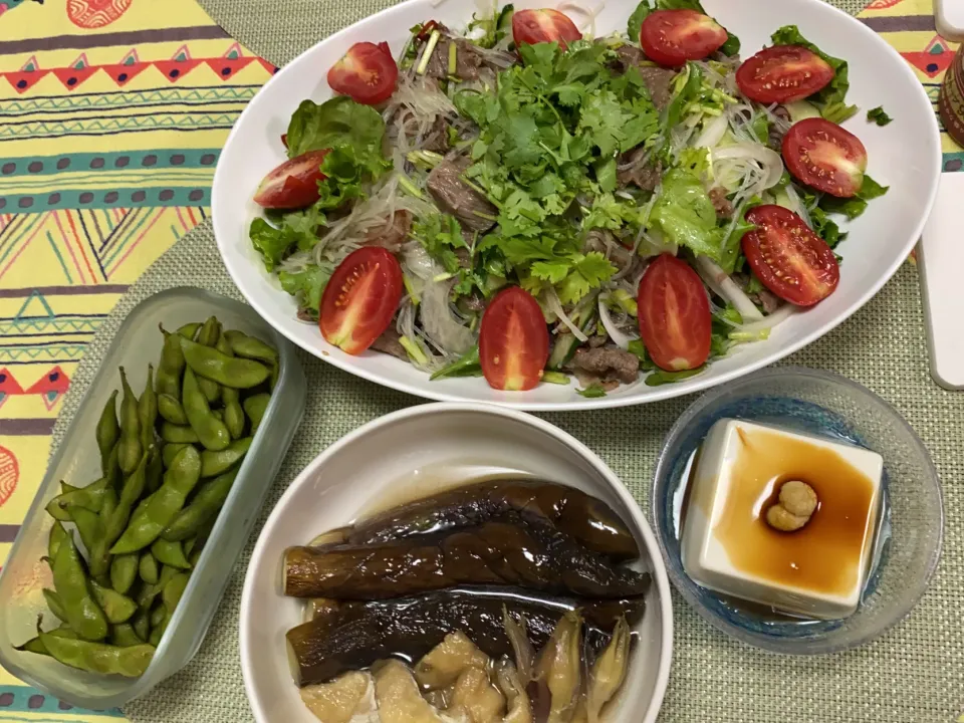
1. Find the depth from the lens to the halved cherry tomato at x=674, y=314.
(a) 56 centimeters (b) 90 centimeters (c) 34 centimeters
c
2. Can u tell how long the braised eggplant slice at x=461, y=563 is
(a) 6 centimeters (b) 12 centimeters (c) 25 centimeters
b
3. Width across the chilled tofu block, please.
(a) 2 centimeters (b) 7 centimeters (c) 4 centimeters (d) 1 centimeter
b
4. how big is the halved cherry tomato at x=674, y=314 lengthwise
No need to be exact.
4 centimeters
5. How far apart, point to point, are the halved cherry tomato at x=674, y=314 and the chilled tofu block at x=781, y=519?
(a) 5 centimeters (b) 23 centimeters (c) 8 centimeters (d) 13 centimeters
c
